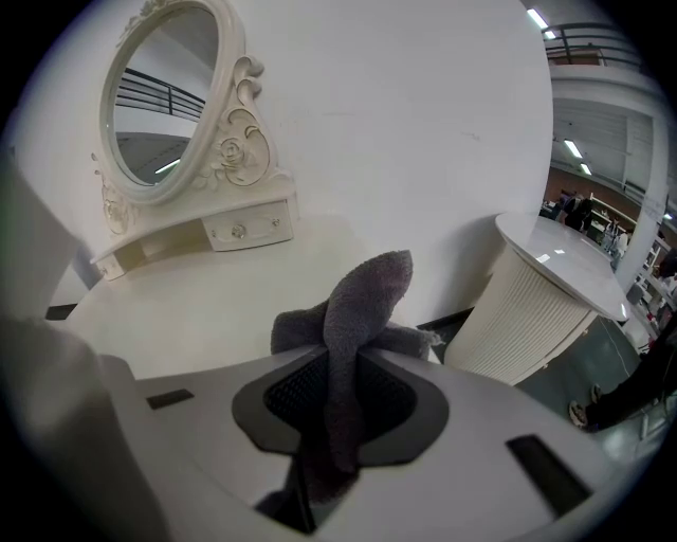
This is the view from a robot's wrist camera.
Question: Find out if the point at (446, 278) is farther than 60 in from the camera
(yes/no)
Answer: no

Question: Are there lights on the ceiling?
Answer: Yes, there are.

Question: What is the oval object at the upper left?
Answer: A mirror in an ornate white frame.

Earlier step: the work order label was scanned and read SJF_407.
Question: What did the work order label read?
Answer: The work order label read SJF_407.

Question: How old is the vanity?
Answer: Can't tell from the photo.

